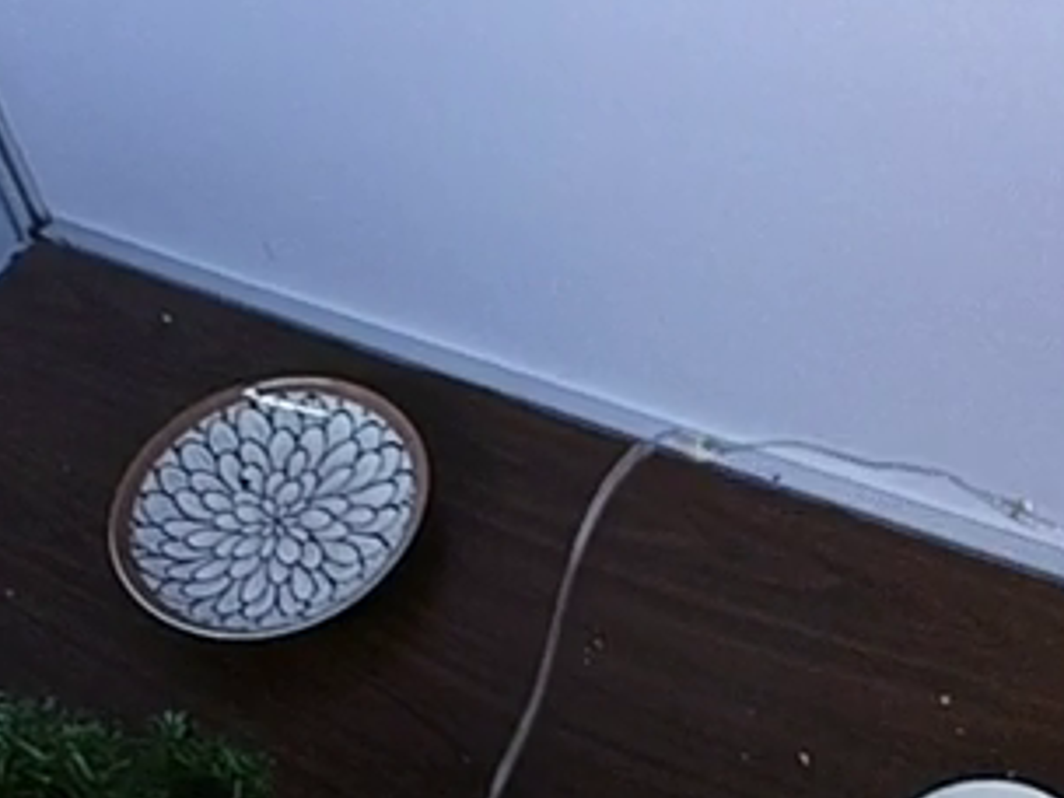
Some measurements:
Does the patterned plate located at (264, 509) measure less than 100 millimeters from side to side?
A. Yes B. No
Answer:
B. No
